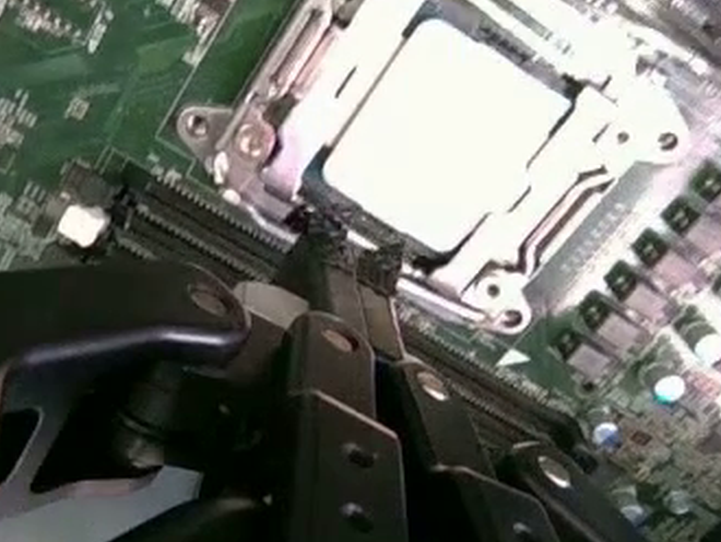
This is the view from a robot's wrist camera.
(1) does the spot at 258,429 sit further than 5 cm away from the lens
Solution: Yes
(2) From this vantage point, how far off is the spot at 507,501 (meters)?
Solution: I'd say 0.098 m.
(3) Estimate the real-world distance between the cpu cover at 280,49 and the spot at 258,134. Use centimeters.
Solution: Roughly 1.9 cm.
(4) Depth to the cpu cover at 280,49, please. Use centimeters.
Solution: Roughly 19.1 cm from the viewpoint.
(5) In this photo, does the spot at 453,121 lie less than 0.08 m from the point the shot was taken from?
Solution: No
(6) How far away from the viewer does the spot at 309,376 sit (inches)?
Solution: 4.1 in from the camera.
